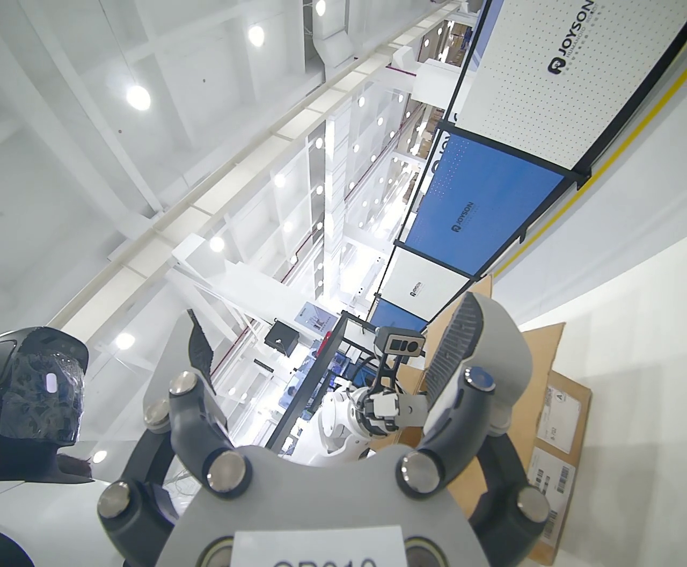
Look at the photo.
### farther from camera: the spot at pixel column 570, row 249 or the spot at pixel column 510, row 288?
the spot at pixel column 510, row 288

### From the camera, how far is the spot at pixel column 484, row 221?
2.56m

### distance from camera to the spot at pixel column 469, row 89?
1.81m

